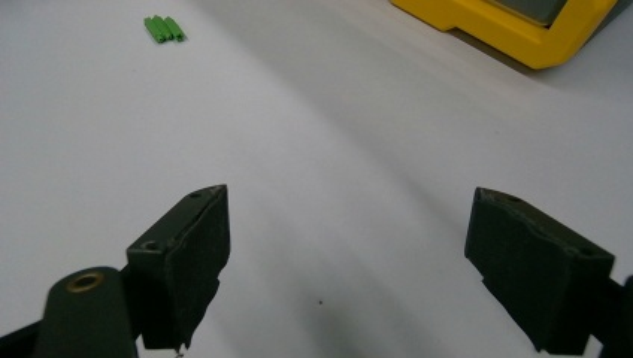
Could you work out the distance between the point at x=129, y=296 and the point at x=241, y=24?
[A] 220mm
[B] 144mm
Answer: A
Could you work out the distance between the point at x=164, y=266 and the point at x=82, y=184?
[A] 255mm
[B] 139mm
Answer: B
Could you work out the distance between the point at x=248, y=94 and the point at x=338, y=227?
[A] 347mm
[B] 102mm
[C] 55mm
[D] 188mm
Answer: B
